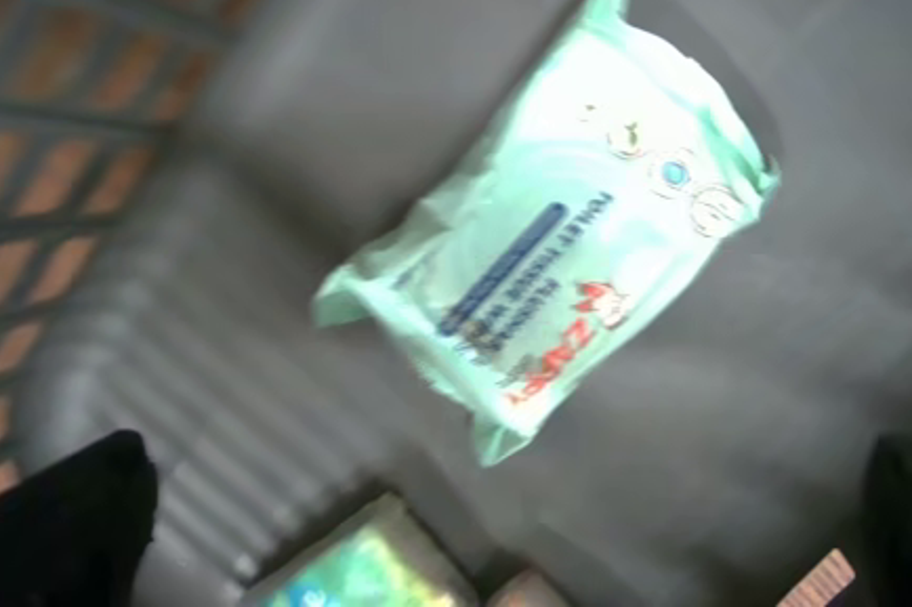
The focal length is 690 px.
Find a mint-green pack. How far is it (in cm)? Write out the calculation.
Location: (616, 173)
Edges: (426, 375), (704, 71)
Apparent size = √((704 − 426)² + (375 − 71)²) = 412 px
Actual size ≈ 11.2 cm
Distance = focal length × actual size ÷ apparent size = 690 × 11.2 ÷ 412 = 18.8 cm
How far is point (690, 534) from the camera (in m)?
0.216
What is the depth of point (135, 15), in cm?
17.0
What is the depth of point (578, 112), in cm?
18.4
